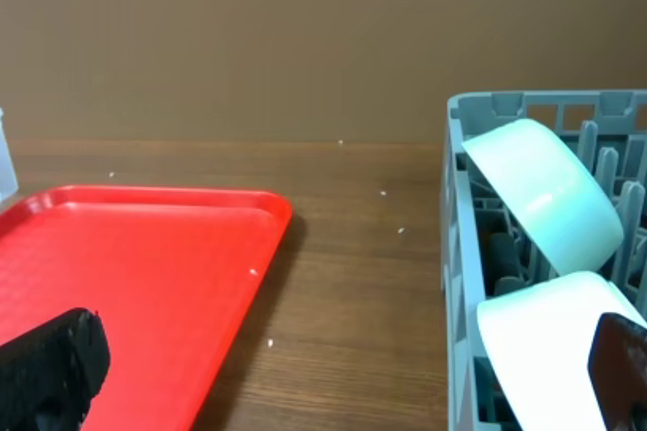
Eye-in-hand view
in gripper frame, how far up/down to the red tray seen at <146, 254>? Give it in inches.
Move the gripper 8.1 in down.
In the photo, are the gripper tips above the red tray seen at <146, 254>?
No.
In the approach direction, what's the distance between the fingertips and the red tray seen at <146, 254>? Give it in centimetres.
30.2 cm along the approach axis.
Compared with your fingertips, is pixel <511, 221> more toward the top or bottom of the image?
Pixel <511, 221> is nearer the top of the image than the fingertips.
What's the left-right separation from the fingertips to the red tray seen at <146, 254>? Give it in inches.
Approximately 7.0 in to the left.
